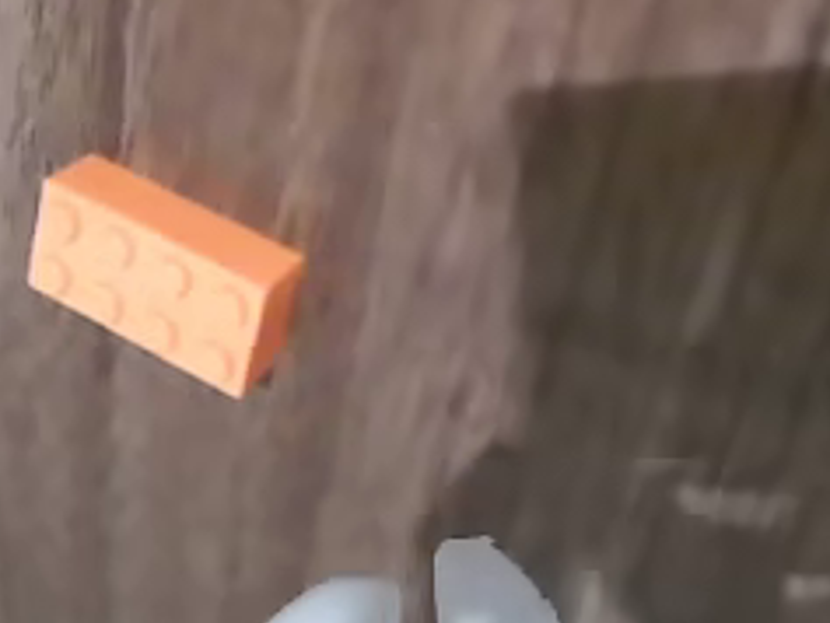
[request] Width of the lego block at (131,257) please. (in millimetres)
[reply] roughly 20 millimetres
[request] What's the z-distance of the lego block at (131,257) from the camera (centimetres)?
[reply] I'd say 15.7 centimetres.
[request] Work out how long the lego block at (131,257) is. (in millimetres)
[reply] Looks like 37 millimetres.
